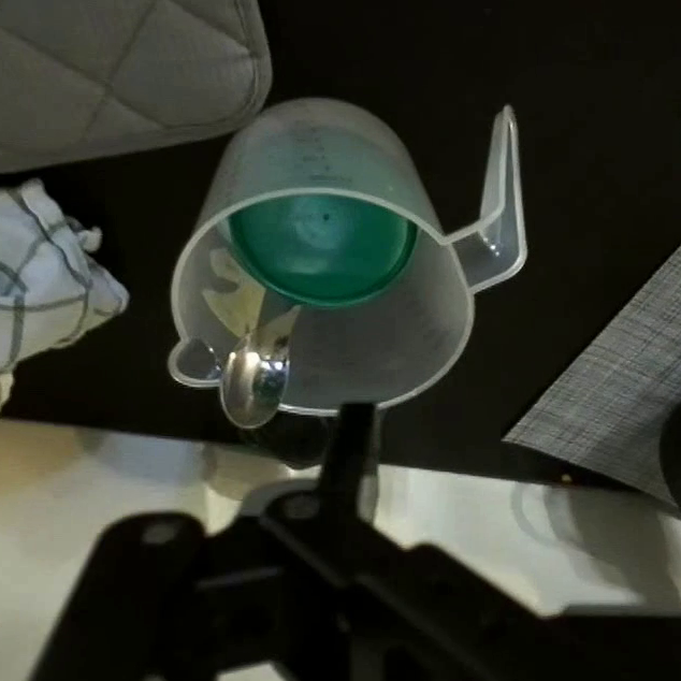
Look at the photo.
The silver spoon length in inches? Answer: 2.0 inches
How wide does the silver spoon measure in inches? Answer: 1.2 inches
